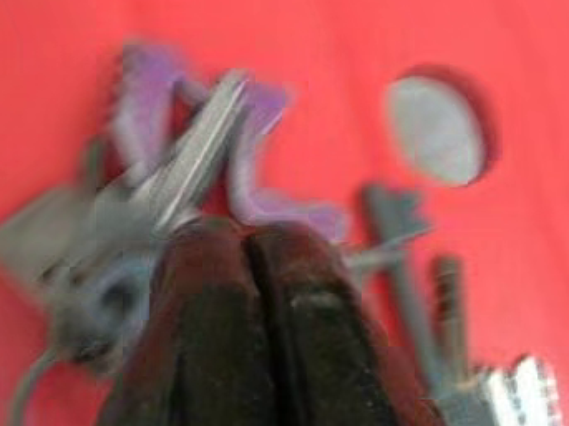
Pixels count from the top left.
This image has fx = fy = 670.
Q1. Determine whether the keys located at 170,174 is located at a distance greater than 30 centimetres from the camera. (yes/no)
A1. No

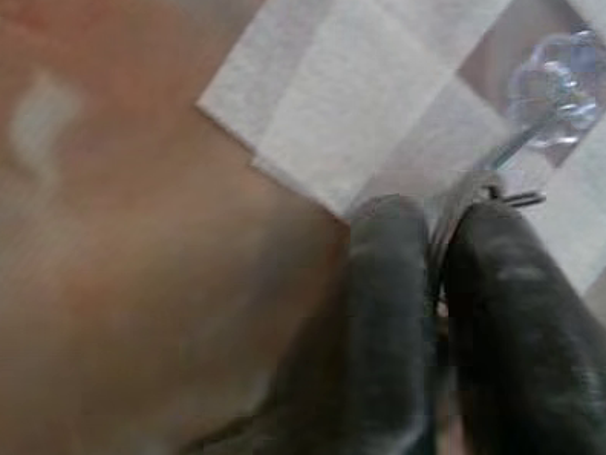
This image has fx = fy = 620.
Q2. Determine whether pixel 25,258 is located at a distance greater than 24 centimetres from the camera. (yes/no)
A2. No

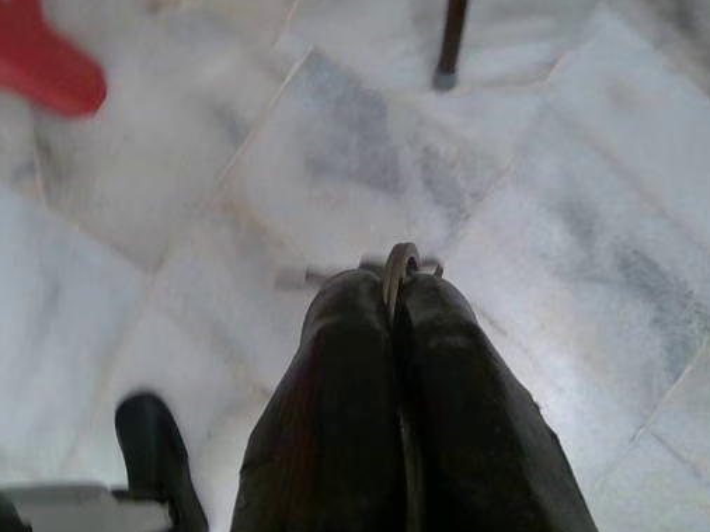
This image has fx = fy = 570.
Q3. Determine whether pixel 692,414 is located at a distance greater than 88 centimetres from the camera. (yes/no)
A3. No

